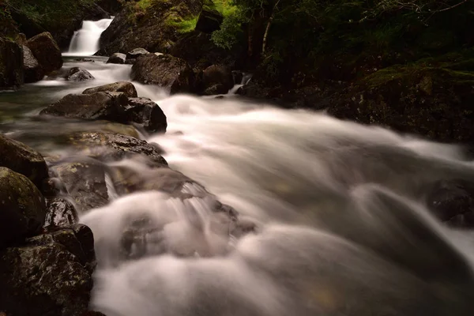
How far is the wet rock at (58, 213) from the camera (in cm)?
293.0
